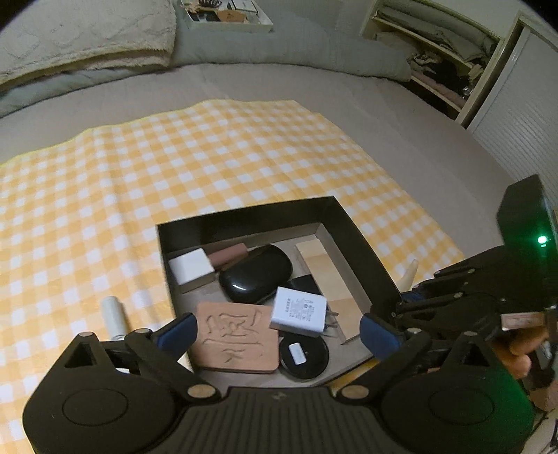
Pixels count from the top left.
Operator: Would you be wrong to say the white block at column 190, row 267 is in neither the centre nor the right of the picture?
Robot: No.
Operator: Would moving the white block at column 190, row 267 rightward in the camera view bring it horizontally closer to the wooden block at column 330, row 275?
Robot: Yes.
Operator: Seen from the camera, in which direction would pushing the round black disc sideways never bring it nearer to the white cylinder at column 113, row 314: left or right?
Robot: Right.
